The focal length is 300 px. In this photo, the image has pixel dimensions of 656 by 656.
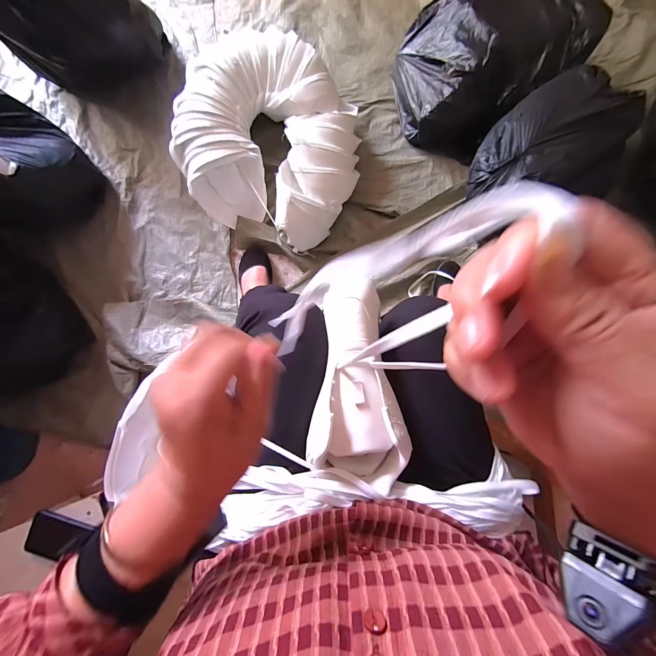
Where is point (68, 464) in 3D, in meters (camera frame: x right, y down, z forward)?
(-0.729, 0.384, 0.851)

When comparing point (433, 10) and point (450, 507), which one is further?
point (433, 10)

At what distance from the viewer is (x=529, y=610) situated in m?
0.174

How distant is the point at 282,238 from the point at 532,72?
2.334 feet

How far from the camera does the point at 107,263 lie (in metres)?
0.852

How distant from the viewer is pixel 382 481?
0.316 m

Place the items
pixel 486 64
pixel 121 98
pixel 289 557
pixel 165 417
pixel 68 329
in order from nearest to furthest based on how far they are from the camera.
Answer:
pixel 165 417 → pixel 289 557 → pixel 486 64 → pixel 68 329 → pixel 121 98

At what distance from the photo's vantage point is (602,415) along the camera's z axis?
104 millimetres

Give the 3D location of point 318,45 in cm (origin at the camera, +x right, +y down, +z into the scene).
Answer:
(-2.8, -87.0, 93.4)

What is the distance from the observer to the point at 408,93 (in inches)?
32.29

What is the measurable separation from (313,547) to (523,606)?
0.157 m

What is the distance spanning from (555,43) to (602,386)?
1000 mm

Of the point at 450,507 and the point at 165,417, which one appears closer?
the point at 165,417

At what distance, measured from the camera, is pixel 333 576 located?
0.209 m

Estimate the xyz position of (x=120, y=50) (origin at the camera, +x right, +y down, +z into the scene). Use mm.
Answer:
(-567, -758, 827)

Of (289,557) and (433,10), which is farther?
(433,10)

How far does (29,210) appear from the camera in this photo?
74.3 cm

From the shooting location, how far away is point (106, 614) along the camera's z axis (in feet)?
0.645

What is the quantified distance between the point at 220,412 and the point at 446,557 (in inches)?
7.55

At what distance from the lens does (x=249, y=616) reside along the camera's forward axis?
18.7cm

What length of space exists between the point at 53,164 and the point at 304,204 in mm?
635

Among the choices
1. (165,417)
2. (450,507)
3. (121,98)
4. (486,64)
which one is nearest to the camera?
(165,417)

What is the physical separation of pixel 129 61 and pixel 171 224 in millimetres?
468
